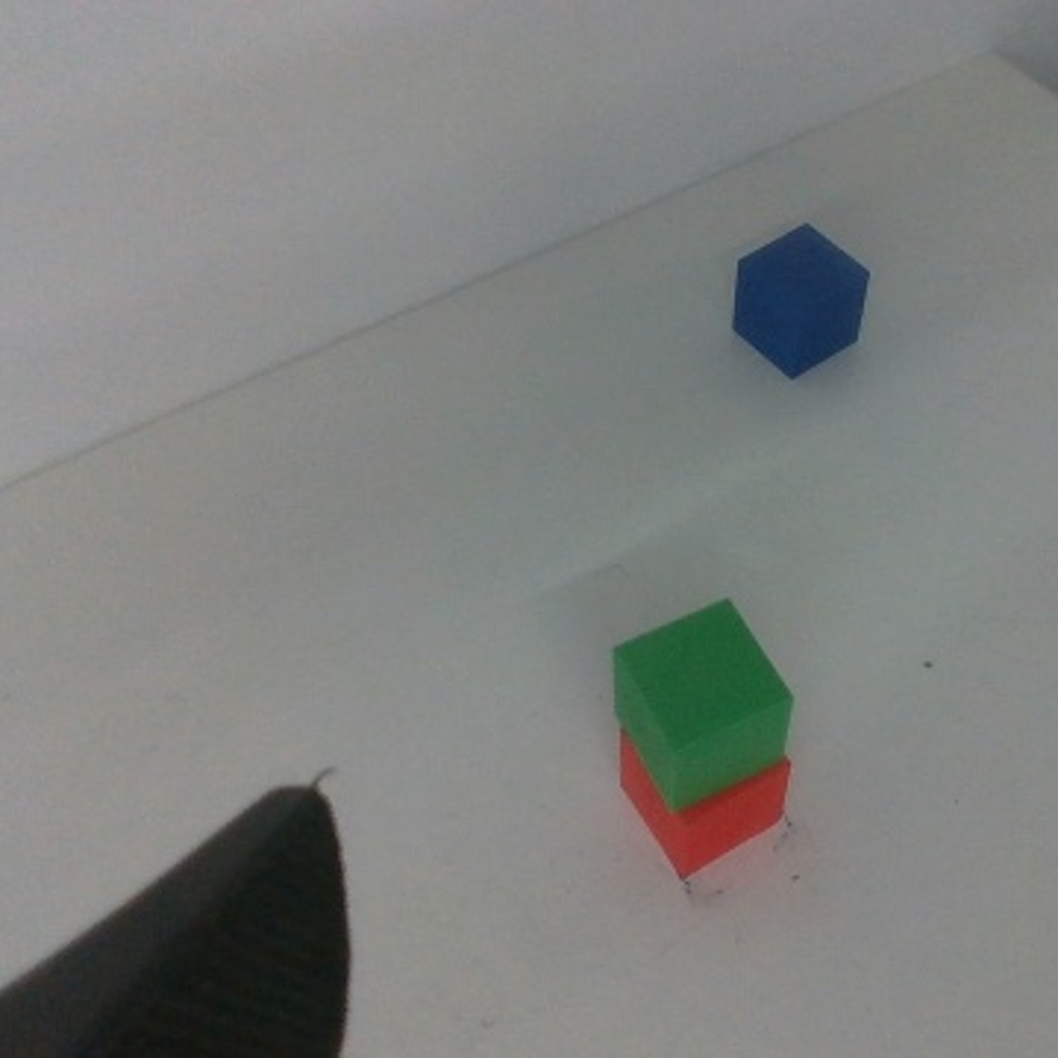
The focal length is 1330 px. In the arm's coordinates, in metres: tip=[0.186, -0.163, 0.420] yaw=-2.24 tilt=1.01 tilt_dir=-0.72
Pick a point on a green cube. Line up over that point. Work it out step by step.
Green cube: at (700, 695)
Spot straight below the gripper: below the image
Gap right in the image ≈ 0.016 m
Gap up in the image ≈ 0.195 m
Image right, in the arm's axes = (cos(yaw), sin(yaw)) = (cos(-2.24), sin(-2.24)) = (-0.620, -0.784)
Image up, in the arm's axes = (-sin(yaw), cos(yaw)) = (0.784, -0.620)
Move = gap right · image right + gap up · image up = 0.016 · (-0.620, -0.784) + 0.195 · (0.784, -0.620) = (0.143, -0.133) m
New position = tip + move = (0.186, -0.163) + (0.143, -0.133) = (0.329, -0.296) m
Distance to move = √(0.143² + (-0.133)²) = 0.195 m
Lined up already (within 0.02 m)? 0.195 ≥ 0.02, so no
